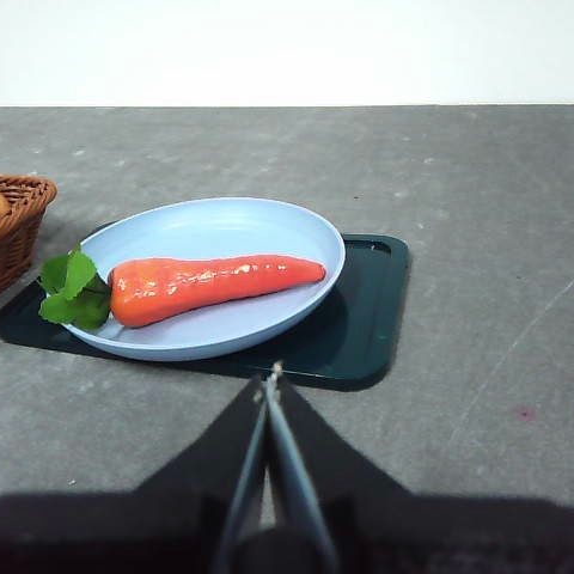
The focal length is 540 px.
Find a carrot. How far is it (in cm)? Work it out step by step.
Pixel: (156, 287)
Opposite edges: (110, 299), (284, 254)
Size in the image = √((284 - 110)² + (299 - 254)²) = 180 px
True size ≈ 11.4 cm
Distance = focal length · true size / size in the image = 540 · 11.4 / 180 = 34.2 cm
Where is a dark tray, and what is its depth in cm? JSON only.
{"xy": [339, 349], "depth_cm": 31.5}
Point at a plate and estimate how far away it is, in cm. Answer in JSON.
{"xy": [214, 227], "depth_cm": 43.7}
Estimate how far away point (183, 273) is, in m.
0.338
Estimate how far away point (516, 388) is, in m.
0.286
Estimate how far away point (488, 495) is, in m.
0.236
